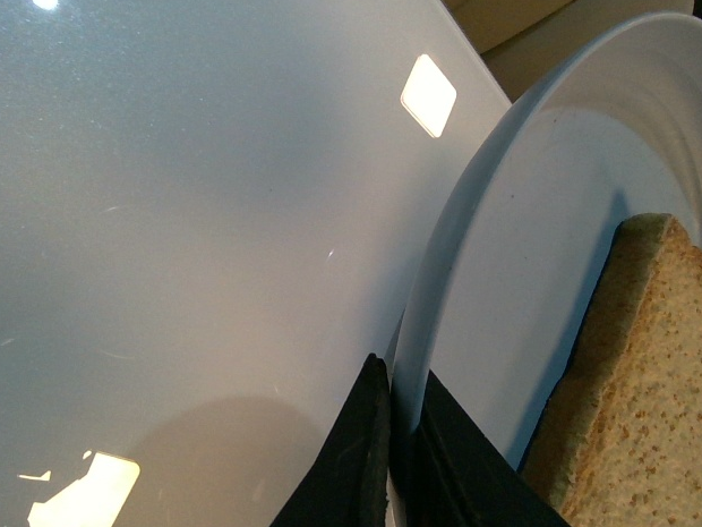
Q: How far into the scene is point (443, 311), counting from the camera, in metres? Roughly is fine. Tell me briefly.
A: The camera's distance to point (443, 311) comes out to 0.08 m.
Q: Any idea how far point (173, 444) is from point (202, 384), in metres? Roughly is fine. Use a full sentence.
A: Measured point to point, point (173, 444) and point (202, 384) are 0.04 m apart.
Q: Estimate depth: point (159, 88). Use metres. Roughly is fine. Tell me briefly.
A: Point (159, 88) sits 0.32 m from the camera.
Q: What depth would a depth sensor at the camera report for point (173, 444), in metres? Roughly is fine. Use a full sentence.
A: In this image, the depth of point (173, 444) is roughly 0.32 m.
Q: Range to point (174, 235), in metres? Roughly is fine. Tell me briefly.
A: Point (174, 235) appears at a camera distance of 0.33 m.
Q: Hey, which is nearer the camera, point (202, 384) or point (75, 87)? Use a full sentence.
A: For point (202, 384) versus point (75, 87), closer to the camera is point (75, 87).
